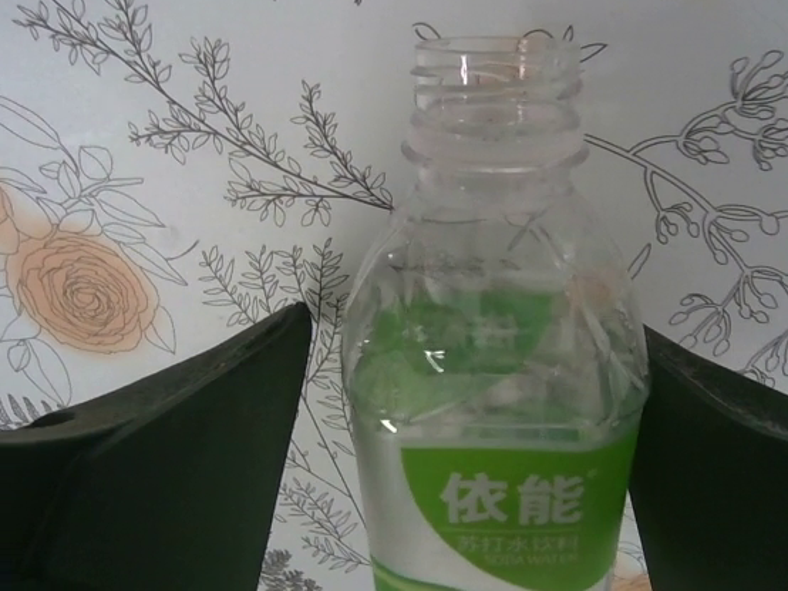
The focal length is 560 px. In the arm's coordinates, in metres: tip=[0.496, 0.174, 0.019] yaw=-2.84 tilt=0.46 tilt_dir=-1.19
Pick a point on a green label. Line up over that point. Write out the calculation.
Green label: pixel (532, 519)
Going straight down, the gripper lands at: (451, 319)
Offset right in the image ≈ 0.018 m
Offset up in the image ≈ -0.011 m
Image right, in the arm's axes = (cos(yaw), sin(yaw)) = (cos(-2.84), sin(-2.84)) = (-0.955, -0.297)
Image up, in the arm's axes = (-sin(yaw), cos(yaw)) = (0.297, -0.955)
Move = offset right × image right + offset up × image up = 0.018 × (-0.955, -0.297) + (-0.011) × (0.297, -0.955) = (-0.020, 0.005) m
Goal = tip + move = (0.496, 0.174) + (-0.020, 0.005) = (0.476, 0.179) m
Distance to move = √((-0.020)² + 0.005²) = 0.021 m
Lined up to begin with (within 0.02 m)? 0.021 ≥ 0.02, so no
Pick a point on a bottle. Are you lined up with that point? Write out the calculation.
Bottle: pixel (494, 363)
Going straight down, the gripper lands at: (451, 319)
Offset right in the image ≈ 0.009 m
Offset up in the image ≈ 0.020 m (measured parallel to the ground, though from here the point appears below the landing spot)
Image right, in the arm's axes = (cos(yaw), sin(yaw)) = (cos(-2.84), sin(-2.84)) = (-0.955, -0.297)
Image up, in the arm's axes = (-sin(yaw), cos(yaw)) = (0.297, -0.955)
Move = offset right × image right + offset up × image up = 0.009 × (-0.955, -0.297) + 0.020 × (0.297, -0.955) = (-0.003, -0.022) m
Goal = tip + move = (0.496, 0.174) + (-0.003, -0.022) = (0.493, 0.152) m
Distance to move = √((-0.003)² + (-0.022)²) = 0.022 m
Lined up (within 0.02 m)? 0.022 ≥ 0.02, so no
